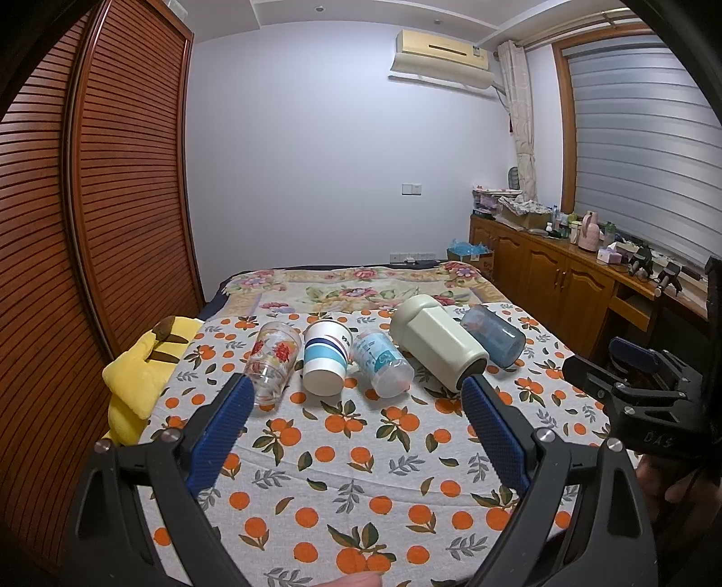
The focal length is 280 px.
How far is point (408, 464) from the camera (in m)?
0.25
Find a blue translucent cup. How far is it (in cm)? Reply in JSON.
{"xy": [494, 335], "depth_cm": 38.0}
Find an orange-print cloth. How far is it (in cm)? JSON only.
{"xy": [343, 456], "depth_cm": 25.6}
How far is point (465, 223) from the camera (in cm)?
237.1
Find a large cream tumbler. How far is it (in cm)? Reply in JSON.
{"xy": [437, 347], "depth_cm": 33.7}
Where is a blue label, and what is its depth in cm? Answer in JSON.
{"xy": [382, 368], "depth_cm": 31.8}
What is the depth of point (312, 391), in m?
0.33
